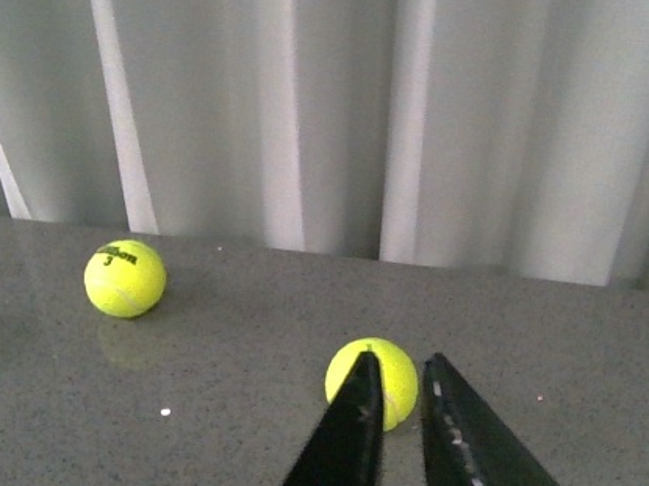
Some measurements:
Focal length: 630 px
From the surface at [215, 333] to the surface at [230, 422] it is 104 millimetres.
Checking the surface at [236, 325] against the surface at [433, 477], the one with less depth is the surface at [433, 477].
Of the surface at [144, 432] and the surface at [139, 142], the one farther from the camera is the surface at [139, 142].
The estimated depth of the surface at [448, 357] from the camera is 535 millimetres.
